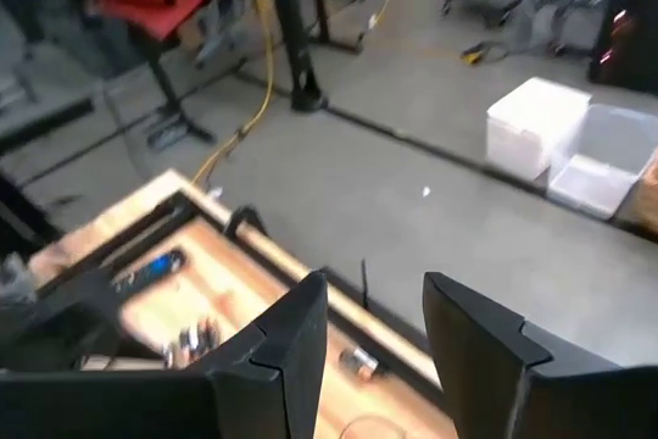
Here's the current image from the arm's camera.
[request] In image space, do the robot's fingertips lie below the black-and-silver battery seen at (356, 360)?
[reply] No
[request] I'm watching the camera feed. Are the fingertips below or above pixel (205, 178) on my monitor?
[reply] Below
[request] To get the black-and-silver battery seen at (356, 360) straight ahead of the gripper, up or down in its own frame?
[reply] Down
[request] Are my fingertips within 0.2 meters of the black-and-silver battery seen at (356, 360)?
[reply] No
